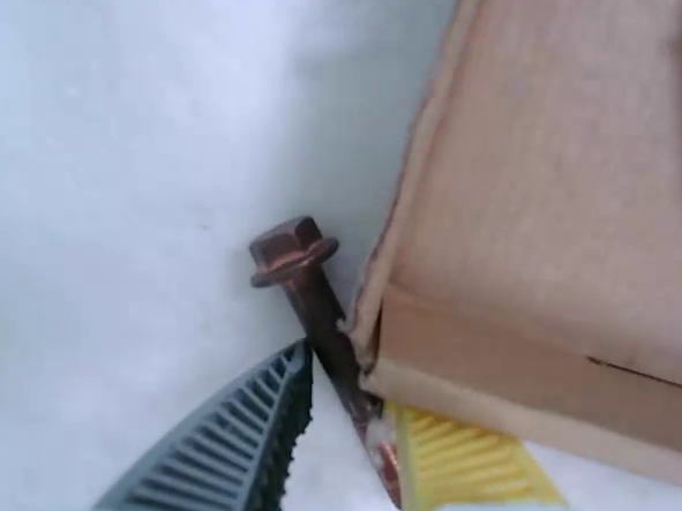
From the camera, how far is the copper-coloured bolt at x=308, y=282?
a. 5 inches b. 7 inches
a
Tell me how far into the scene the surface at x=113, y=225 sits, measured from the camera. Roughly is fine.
5 inches.
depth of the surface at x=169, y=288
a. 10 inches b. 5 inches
b
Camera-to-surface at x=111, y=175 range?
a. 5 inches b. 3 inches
a
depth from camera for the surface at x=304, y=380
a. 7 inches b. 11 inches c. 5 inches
c
